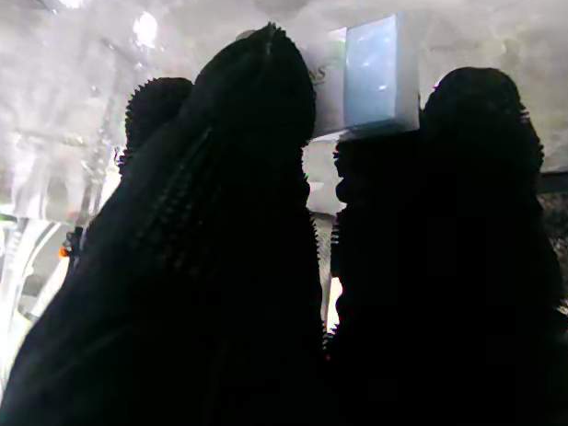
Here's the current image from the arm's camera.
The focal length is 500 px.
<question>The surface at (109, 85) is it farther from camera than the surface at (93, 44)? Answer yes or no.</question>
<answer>yes</answer>
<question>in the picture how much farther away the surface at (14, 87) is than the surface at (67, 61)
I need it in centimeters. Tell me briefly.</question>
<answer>Something like 3.5 centimetres.</answer>
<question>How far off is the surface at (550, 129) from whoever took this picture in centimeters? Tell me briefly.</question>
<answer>16.1 centimetres, roughly.</answer>
